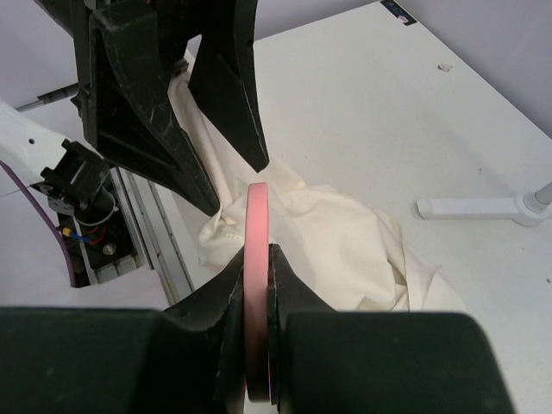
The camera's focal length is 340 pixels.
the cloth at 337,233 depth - 523 mm
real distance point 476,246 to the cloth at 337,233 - 223 mm
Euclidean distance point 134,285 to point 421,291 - 414 mm
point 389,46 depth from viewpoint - 757 mm
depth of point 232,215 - 207 mm
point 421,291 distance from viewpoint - 460 mm
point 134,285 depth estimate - 506 mm
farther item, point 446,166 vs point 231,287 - point 446,166
